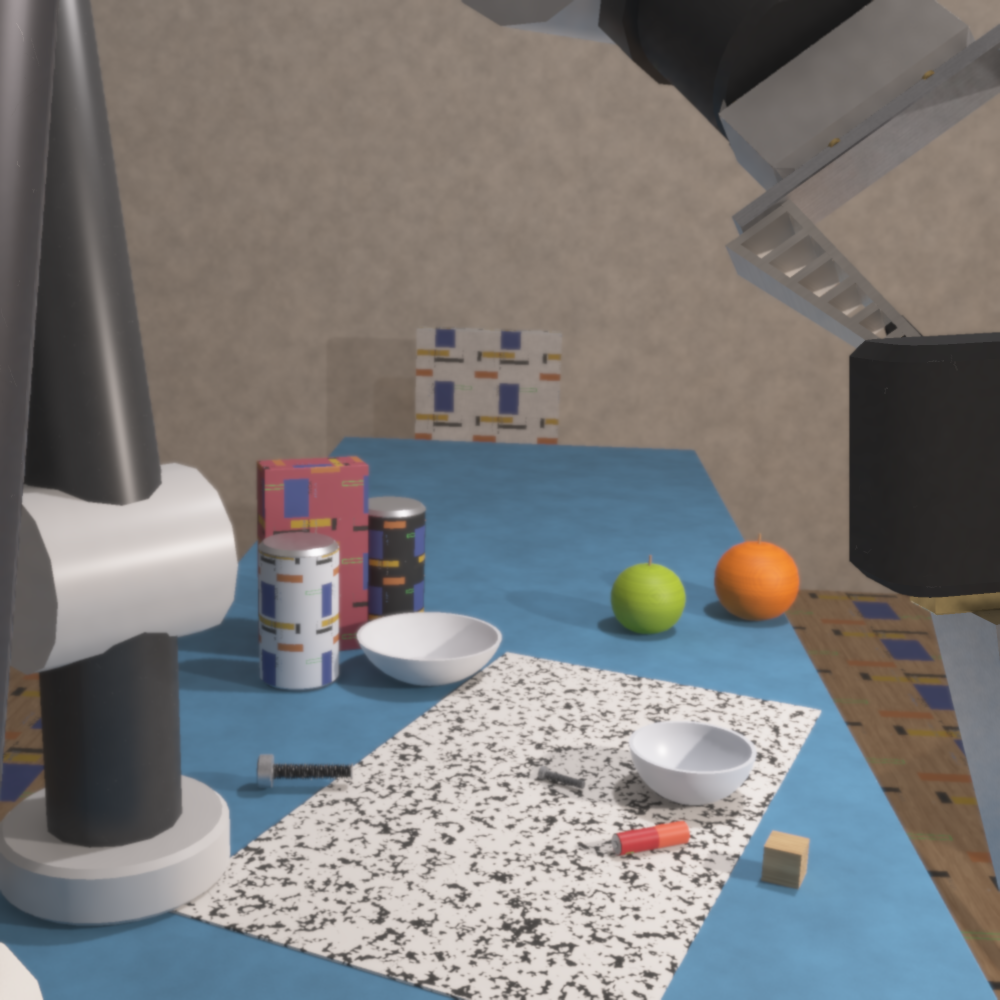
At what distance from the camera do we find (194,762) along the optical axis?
94.4 cm

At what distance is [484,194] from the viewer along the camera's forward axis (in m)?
3.926

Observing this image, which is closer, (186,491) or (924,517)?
(924,517)

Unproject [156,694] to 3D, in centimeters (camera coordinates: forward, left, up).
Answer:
(74.5, 19.6, -11.1)

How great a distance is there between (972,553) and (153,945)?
0.594 meters

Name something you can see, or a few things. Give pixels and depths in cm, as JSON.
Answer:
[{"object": "can", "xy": [395, 556], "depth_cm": 119.6}, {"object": "bowl", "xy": [429, 644], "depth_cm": 116.5}]

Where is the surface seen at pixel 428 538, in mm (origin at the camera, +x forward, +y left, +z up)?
(1568, 86, -46)

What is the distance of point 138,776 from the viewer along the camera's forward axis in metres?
0.745

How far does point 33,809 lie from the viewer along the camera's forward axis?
789 millimetres

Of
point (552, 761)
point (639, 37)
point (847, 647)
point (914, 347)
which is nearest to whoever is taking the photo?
point (914, 347)

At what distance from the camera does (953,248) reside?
3.879 metres

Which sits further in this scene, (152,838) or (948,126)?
(152,838)

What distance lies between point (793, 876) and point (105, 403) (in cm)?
49.3

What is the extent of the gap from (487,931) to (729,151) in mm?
3437

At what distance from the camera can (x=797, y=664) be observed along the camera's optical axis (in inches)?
46.55

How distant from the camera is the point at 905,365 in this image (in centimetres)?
24.6

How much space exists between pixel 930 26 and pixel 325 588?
0.754 meters

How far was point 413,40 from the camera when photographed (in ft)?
12.589
